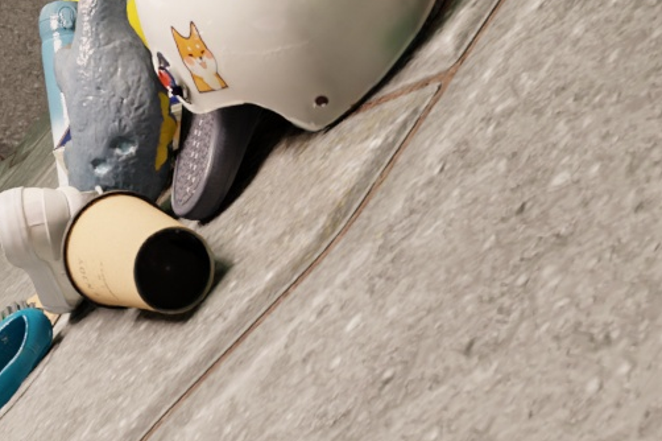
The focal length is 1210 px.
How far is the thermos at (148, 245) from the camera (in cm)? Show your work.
Edges: (63, 262), (215, 262)
True size across the view: about 11.3 cm
Size in the image = 215 - 63 = 152 px
Distance from the camera = focal length * true size / size in the image = 1210 * 11.3 / 152 = 90.0 cm
